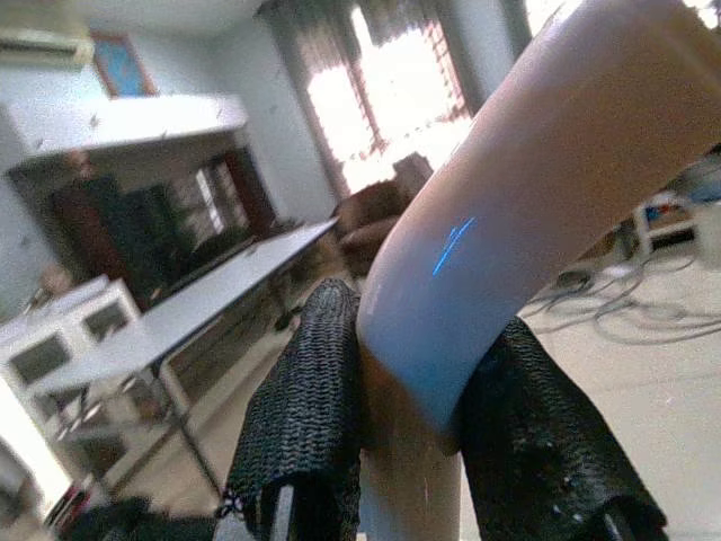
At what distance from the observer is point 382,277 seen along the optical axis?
0.072 m

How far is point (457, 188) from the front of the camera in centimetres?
6.4

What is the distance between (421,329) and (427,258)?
0.010 metres

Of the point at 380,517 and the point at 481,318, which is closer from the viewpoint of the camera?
the point at 481,318

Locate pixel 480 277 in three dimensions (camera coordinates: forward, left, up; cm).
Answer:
(6.1, -1.6, -0.2)

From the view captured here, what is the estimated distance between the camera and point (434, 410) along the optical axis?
0.225 feet

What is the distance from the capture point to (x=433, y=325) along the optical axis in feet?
0.212

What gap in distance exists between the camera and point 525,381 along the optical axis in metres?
0.061

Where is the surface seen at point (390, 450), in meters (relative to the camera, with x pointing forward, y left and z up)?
(0.078, -0.005, -0.031)

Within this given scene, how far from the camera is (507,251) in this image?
62 mm

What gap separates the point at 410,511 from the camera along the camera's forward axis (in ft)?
0.285

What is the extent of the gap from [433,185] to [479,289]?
1.8 cm

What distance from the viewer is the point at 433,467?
0.254 feet

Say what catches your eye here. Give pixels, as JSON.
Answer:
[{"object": "dustpan handle", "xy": [530, 214]}]

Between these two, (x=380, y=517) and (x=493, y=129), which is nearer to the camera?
(x=493, y=129)
